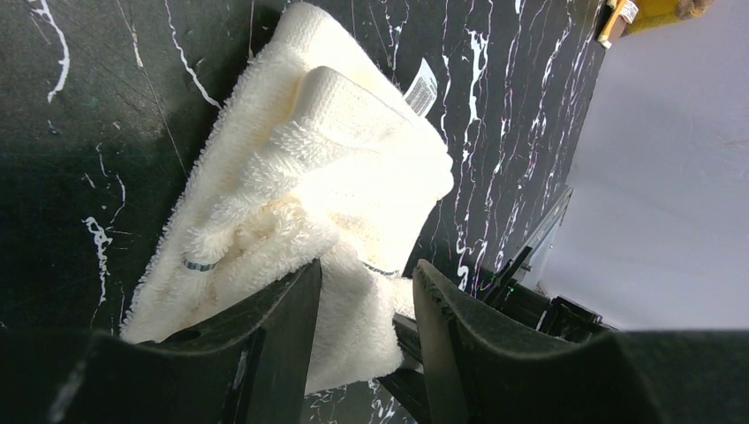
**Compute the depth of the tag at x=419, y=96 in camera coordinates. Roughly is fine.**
Approximately 20 centimetres

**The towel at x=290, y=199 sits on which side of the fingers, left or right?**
Left

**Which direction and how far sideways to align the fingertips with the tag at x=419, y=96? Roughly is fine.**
Right 3 centimetres

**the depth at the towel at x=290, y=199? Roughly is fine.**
Approximately 12 centimetres

